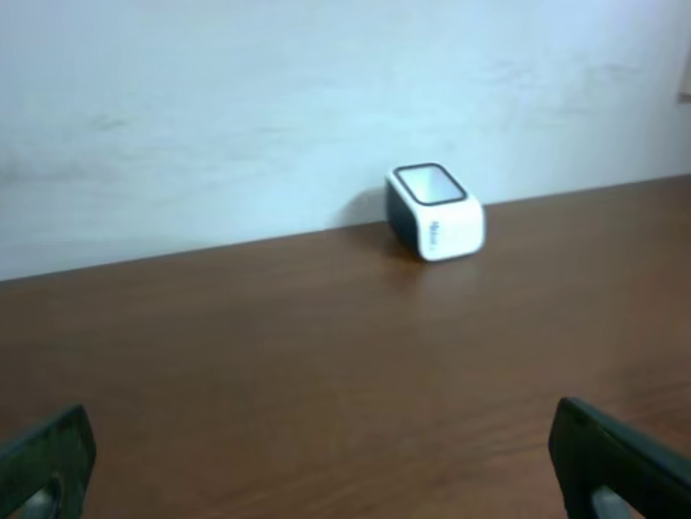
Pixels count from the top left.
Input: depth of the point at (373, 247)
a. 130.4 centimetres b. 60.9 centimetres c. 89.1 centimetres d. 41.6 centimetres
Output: b
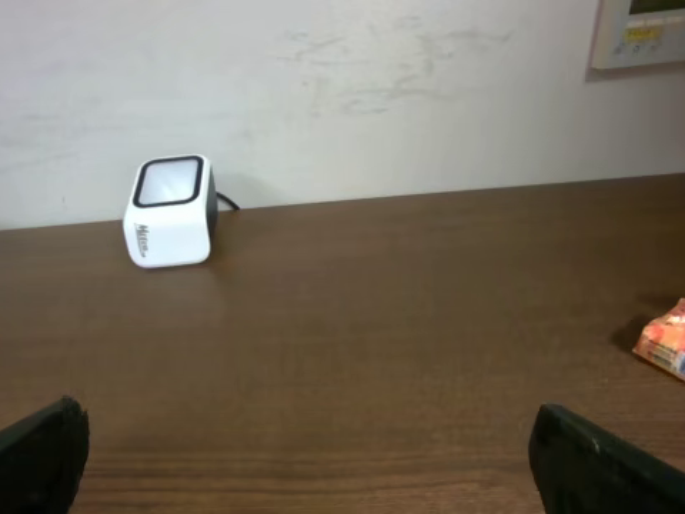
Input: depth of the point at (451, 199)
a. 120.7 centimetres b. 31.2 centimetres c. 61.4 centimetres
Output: c
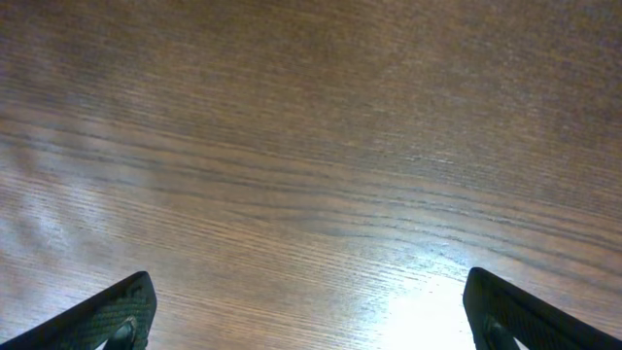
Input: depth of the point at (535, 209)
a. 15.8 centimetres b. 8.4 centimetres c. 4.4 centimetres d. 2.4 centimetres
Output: a
